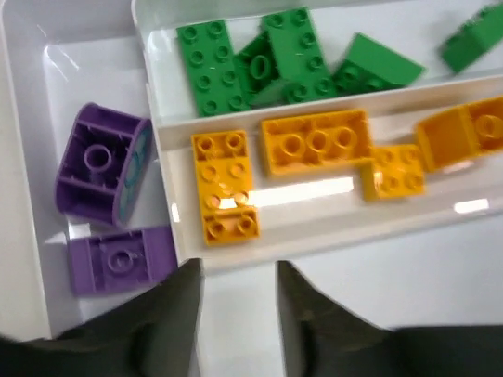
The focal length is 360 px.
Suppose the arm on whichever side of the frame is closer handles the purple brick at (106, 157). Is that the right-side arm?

no

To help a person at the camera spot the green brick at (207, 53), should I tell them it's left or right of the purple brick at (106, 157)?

right

